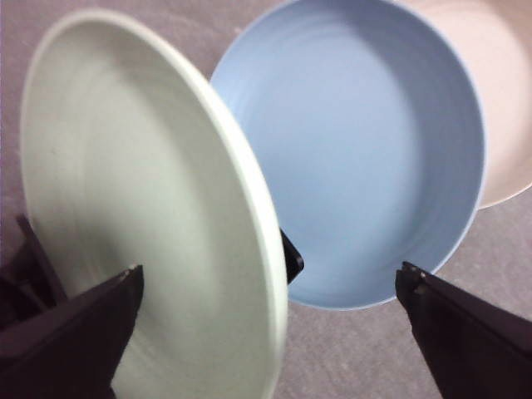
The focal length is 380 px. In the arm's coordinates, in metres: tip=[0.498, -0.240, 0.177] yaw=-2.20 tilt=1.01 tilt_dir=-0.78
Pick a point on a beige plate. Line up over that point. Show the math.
Beige plate: at (499, 83)
Spot straight below the gripper: (271, 276)
Offset right in the picture ≈ 0.206 m
Offset up in the picture ≈ 0.214 m
Picture right, in the arm's axes = (cos(yaw), sin(yaw)) = (cos(-2.20), sin(-2.20)) = (-0.589, -0.808)
Picture up, in the arm's axes = (-sin(yaw), cos(yaw)) = (0.808, -0.589)
Move = offset right × picture right + offset up × picture up = 0.206 × (-0.589, -0.808) + 0.214 × (0.808, -0.589) = (0.052, -0.292) m
Target = tip + move = (0.498, -0.240) + (0.052, -0.292) = (0.550, -0.532) m
Distance to move = √(0.052² + (-0.292)²) = 0.297 m
Already lined up (within 0.02 m)? 0.297 ≥ 0.02, so no
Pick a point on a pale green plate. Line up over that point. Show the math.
Pale green plate: at (125, 199)
Spot straight below the gripper: (271, 276)
Offset right in the picture ≈ -0.066 m
Offset up in the picture ≈ 0.061 m
Picture right, in the arm's axes = (cos(yaw), sin(yaw)) = (cos(-2.20), sin(-2.20)) = (-0.589, -0.808)
Picture up, in the arm's axes = (-sin(yaw), cos(yaw)) = (0.808, -0.589)
Move = offset right × picture right + offset up × picture up = -0.066 × (-0.589, -0.808) + 0.061 × (0.808, -0.589) = (0.088, 0.017) m
Target = tip + move = (0.498, -0.240) + (0.088, 0.017) = (0.586, -0.223) m
Distance to move = √(0.088² + 0.017²) = 0.090 m
Already lined up (within 0.02 m)? 0.090 ≥ 0.02, so no
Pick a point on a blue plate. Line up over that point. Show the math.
Blue plate: at (374, 150)
Spot straight below the gripper: (271, 276)
Offset right in the picture ≈ 0.076 m
Offset up in the picture ≈ 0.111 m
Picture right, in the arm's axes = (cos(yaw), sin(yaw)) = (cos(-2.20), sin(-2.20)) = (-0.589, -0.808)
Picture up, in the arm's axes = (-sin(yaw), cos(yaw)) = (0.808, -0.589)
Move = offset right × picture right + offset up × picture up = 0.076 × (-0.589, -0.808) + 0.111 × (0.808, -0.589) = (0.045, -0.127) m
Target = tip + move = (0.498, -0.240) + (0.045, -0.127) = (0.543, -0.367) m
Distance to move = √(0.045² + (-0.127)²) = 0.135 m
Already lined up (within 0.02 m)? 0.135 ≥ 0.02, so no
